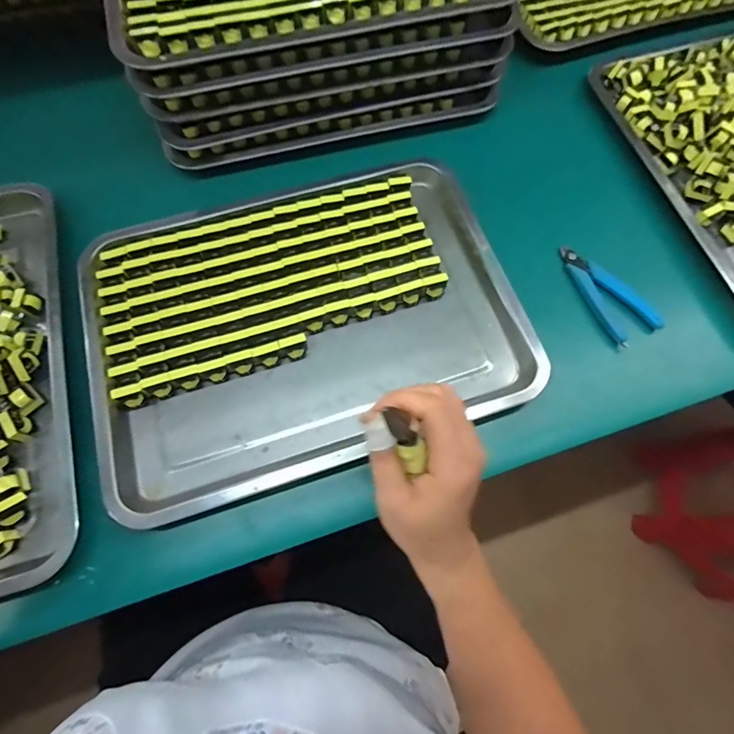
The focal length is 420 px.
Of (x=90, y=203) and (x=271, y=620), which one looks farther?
(x=90, y=203)

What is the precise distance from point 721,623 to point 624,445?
50.1cm

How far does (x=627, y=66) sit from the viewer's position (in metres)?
0.502

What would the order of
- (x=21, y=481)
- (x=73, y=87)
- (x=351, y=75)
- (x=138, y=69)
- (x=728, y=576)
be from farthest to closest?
(x=728, y=576) > (x=73, y=87) > (x=351, y=75) > (x=138, y=69) > (x=21, y=481)

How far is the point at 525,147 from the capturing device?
525 millimetres

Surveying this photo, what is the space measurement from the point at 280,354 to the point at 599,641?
127.9cm

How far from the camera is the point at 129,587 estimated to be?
32.8cm

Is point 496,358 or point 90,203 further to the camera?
point 90,203

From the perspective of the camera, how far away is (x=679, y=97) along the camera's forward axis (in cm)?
46.5

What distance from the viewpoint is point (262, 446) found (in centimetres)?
36.5

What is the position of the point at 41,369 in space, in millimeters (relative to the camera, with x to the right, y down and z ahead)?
(-295, 3, 378)

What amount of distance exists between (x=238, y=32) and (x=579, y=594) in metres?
1.437

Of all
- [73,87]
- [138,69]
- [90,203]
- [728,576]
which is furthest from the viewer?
[728,576]

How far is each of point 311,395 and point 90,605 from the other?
0.236m

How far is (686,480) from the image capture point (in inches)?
43.13

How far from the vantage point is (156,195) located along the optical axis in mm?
613

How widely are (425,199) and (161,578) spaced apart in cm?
43.6

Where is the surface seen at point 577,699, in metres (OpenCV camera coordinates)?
(0.555, 0.877, 1.099)

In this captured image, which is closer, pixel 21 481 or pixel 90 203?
pixel 21 481

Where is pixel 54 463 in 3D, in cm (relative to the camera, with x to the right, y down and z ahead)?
(-26.9, 8.2, 35.8)

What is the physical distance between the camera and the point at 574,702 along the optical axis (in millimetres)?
1088

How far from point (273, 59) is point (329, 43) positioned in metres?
0.056

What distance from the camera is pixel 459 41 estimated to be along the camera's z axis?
16.90 inches
